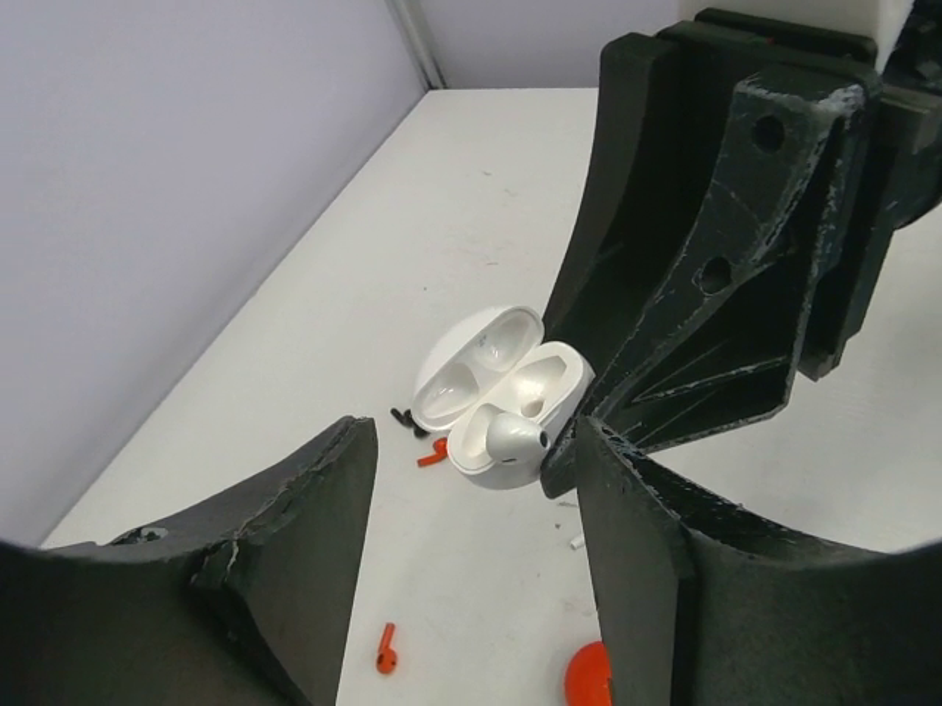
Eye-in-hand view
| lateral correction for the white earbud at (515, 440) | Right |
